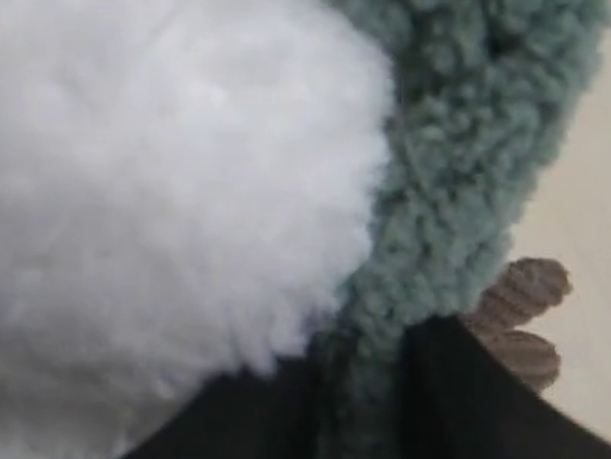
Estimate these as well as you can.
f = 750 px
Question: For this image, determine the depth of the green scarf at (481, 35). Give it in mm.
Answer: Looks like 105 mm.

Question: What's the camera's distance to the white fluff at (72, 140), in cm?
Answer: Maybe 10.2 cm.

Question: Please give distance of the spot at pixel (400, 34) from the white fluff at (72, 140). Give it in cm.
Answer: Roughly 4.9 cm in a straight line.

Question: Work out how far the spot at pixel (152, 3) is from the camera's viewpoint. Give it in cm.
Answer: 10.2 cm or so.

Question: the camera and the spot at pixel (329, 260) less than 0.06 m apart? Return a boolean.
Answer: false

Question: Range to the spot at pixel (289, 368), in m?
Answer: Looks like 0.092 m.

